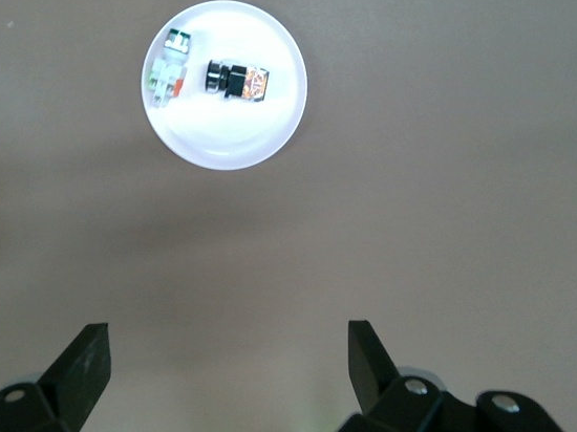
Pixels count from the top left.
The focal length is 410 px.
[request] Should someone push the component rightward, as the camera sees it, to bring it within the gripper's reach?
[reply] yes
[request] Counting pixel columns from the left edge, does the component come before the middle column?
[reply] yes
